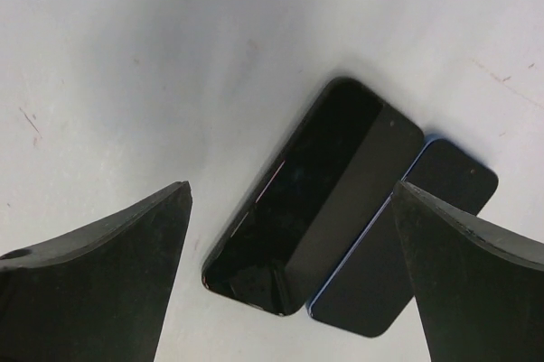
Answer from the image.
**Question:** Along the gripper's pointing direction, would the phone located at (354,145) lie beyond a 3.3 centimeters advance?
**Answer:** yes

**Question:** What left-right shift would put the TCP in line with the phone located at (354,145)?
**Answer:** 1.4 inches to the right

